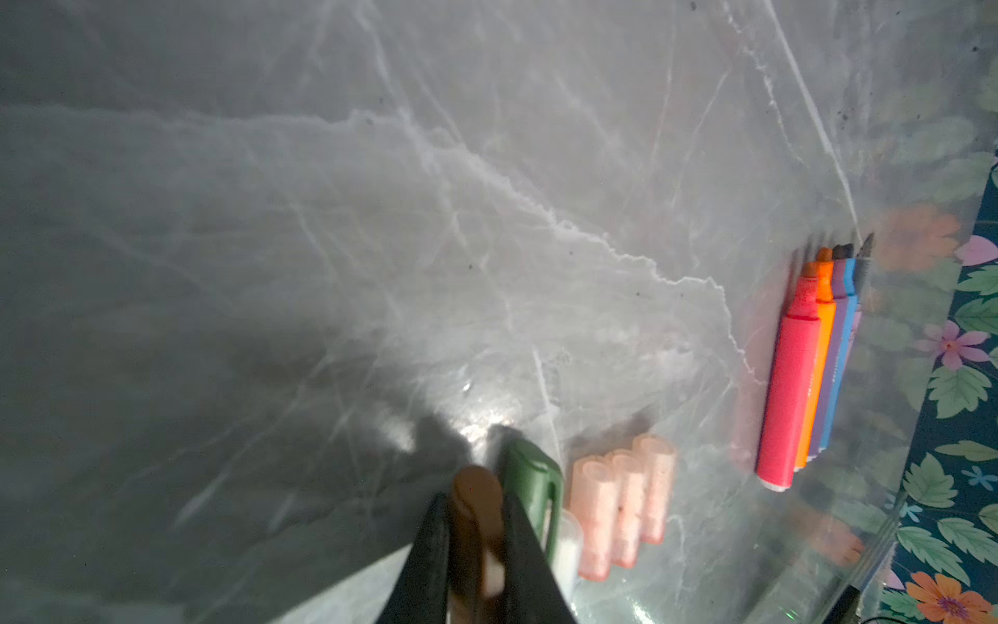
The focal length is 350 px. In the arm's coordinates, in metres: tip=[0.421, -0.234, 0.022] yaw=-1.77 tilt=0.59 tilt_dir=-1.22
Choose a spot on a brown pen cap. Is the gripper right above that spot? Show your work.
Brown pen cap: pixel (475, 492)
Going straight down, the gripper lands at: (462, 499)
Offset right in the image ≈ -0.003 m
Offset up in the image ≈ 0.012 m
Image right, in the arm's axes = (cos(yaw), sin(yaw)) = (cos(-1.77), sin(-1.77)) = (-0.198, -0.980)
Image up, in the arm's axes = (-sin(yaw), cos(yaw)) = (0.980, -0.198)
Move = offset right × image right + offset up × image up = -0.003 × (-0.198, -0.980) + 0.012 × (0.980, -0.198) = (0.012, 0.001) m
New position = tip + move = (0.421, -0.234) + (0.012, 0.001) = (0.433, -0.233) m
Distance to move = √(0.012² + 0.001²) = 0.012 m
Lined up (within 0.02 m)? 0.012 < 0.02, so yes
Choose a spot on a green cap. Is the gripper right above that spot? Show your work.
Green cap: pixel (532, 481)
Going straight down, the gripper lands at: (462, 499)
Offset right in the image ≈ 0.015 m
Offset up in the image ≈ 0.008 m
Image right, in the arm's axes = (cos(yaw), sin(yaw)) = (cos(-1.77), sin(-1.77)) = (-0.198, -0.980)
Image up, in the arm's axes = (-sin(yaw), cos(yaw)) = (0.980, -0.198)
Move = offset right × image right + offset up × image up = 0.015 × (-0.198, -0.980) + 0.008 × (0.980, -0.198) = (0.005, -0.016) m
New position = tip + move = (0.421, -0.234) + (0.005, -0.016) = (0.426, -0.250) m
Distance to move = √(0.005² + (-0.016)²) = 0.017 m
Lined up (within 0.02 m)? 0.017 < 0.02, so yes
